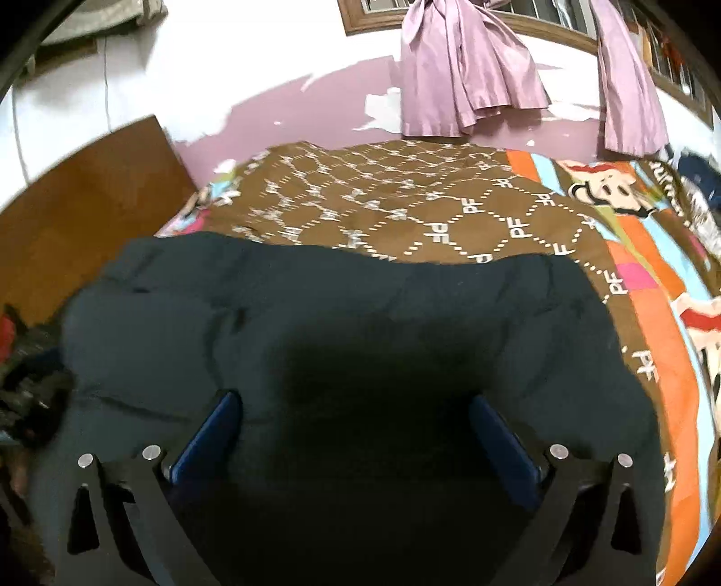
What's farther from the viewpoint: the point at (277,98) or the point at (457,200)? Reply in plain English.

Of the point at (277,98) and the point at (457,200), the one with the larger depth is the point at (277,98).

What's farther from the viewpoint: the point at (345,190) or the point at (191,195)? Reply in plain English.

Of the point at (345,190) and the point at (191,195), the one with the larger depth is the point at (191,195).

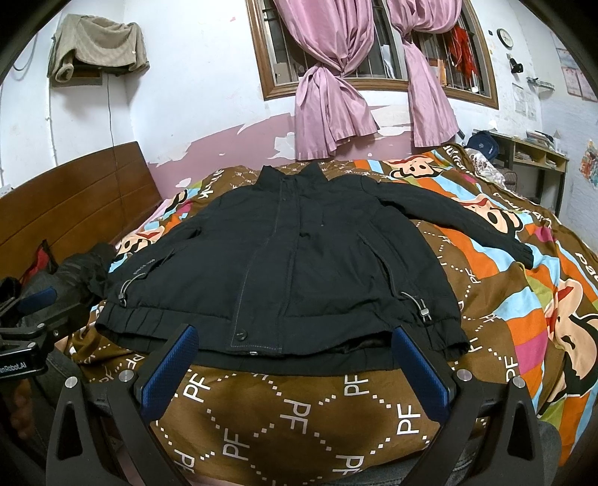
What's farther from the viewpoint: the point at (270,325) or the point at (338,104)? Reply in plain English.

Of the point at (270,325) and the point at (338,104), the one with the larger depth is the point at (338,104).

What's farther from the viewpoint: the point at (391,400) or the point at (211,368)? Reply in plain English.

Of the point at (391,400) and the point at (211,368), the one with the larger depth is the point at (211,368).

